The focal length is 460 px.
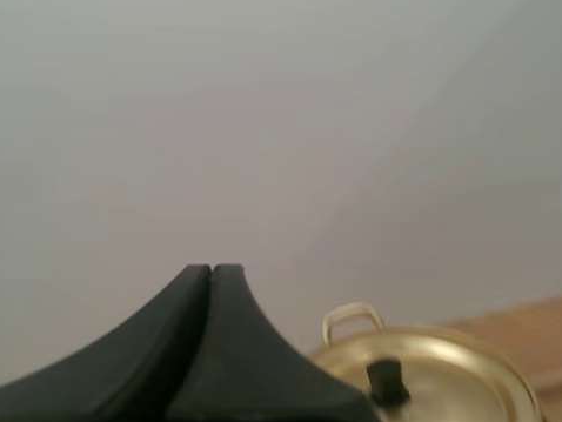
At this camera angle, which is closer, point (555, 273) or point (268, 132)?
point (268, 132)

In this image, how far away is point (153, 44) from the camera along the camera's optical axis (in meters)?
0.431

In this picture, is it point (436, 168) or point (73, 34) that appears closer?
point (73, 34)

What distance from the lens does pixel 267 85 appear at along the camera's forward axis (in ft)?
1.478

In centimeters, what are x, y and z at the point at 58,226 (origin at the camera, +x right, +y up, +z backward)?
(-23.6, -1.6, -47.6)

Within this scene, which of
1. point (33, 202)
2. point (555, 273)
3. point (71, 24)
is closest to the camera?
point (71, 24)

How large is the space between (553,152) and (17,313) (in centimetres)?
60.8

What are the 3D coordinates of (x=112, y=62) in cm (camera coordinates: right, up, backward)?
(-16.5, 14.5, -43.3)

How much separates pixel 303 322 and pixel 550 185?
309mm

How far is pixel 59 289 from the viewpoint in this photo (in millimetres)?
495

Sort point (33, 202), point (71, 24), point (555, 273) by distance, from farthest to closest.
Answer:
point (555, 273)
point (33, 202)
point (71, 24)

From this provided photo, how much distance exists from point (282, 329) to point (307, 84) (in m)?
0.270

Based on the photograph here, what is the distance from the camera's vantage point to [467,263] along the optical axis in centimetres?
51.6

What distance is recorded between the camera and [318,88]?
1.494 ft

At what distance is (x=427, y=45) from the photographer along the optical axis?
0.451 m

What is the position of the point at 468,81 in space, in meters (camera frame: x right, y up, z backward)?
(0.192, 0.133, -0.465)

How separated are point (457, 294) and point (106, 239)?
39.1cm

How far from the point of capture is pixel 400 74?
45.8 cm

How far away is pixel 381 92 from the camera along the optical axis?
1.513 ft

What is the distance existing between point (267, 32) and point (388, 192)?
0.207 metres

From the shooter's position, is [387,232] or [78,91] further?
[387,232]

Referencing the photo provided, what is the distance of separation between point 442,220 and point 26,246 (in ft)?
1.470

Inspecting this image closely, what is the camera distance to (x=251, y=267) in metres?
0.501
